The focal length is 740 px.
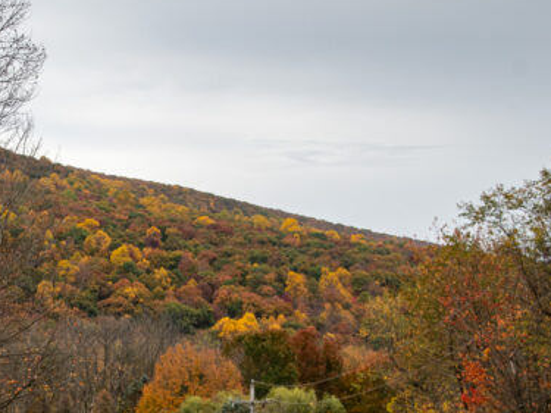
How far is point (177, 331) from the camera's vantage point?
69.5 m

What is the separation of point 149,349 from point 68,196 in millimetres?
40315

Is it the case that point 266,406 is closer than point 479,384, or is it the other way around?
point 479,384

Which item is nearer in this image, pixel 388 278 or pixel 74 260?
pixel 74 260

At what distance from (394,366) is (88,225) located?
17.8 meters

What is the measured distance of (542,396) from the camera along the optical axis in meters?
21.0

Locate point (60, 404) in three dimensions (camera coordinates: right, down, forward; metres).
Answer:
(-14.83, 13.74, 48.84)

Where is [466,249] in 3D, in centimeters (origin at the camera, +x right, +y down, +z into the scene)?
(642, 152, 2630)

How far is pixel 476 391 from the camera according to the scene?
23.3 meters

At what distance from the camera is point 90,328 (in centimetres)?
5198

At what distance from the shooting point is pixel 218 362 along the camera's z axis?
5903cm

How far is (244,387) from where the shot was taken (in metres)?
57.4

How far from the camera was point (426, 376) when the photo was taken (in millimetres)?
27394

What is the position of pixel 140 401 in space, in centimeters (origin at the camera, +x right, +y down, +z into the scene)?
(-1017, 1477, 5399)

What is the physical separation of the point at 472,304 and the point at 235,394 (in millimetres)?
26329

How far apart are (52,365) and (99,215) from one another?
128 ft

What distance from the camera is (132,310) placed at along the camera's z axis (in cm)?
6604

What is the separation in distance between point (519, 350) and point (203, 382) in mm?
36022

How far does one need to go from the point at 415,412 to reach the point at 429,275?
4.86 m

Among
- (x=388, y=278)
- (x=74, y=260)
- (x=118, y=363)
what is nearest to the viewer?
(x=74, y=260)

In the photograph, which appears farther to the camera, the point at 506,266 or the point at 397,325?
the point at 397,325

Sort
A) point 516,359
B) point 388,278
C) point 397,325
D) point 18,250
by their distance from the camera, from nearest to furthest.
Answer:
point 18,250
point 516,359
point 397,325
point 388,278

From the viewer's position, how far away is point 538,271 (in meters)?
22.3
